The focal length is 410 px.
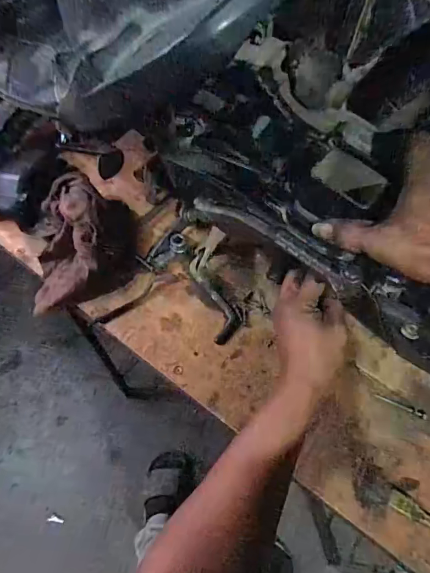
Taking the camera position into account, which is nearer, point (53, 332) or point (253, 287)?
point (253, 287)

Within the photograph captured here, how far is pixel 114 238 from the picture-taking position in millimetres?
734

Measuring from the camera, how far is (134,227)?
76.3 centimetres

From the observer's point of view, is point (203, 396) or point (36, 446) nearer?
point (203, 396)

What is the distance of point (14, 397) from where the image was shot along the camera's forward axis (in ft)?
4.338

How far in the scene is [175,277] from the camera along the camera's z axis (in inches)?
28.02

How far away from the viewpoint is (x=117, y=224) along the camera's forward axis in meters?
0.754

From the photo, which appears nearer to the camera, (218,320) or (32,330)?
(218,320)

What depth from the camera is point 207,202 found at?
1.371ft

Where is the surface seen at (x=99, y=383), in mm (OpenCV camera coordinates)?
(-382, 322, 1352)

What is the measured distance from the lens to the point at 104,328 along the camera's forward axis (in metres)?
0.663

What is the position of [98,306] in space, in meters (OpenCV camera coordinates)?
(-0.195, 0.033, 0.680)

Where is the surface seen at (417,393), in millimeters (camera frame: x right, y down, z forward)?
(292, 155, 589)

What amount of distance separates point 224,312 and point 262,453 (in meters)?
0.333

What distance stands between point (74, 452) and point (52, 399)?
0.601ft

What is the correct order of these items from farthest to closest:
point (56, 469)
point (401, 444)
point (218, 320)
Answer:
point (56, 469) > point (218, 320) > point (401, 444)

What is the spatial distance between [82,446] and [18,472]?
0.648 feet

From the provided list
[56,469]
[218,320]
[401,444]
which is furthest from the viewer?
[56,469]

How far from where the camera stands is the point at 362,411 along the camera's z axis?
0.585 m

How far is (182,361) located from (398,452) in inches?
12.97

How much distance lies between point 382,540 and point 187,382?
321 mm

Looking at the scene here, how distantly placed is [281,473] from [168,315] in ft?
1.179

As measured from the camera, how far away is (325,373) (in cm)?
38.5
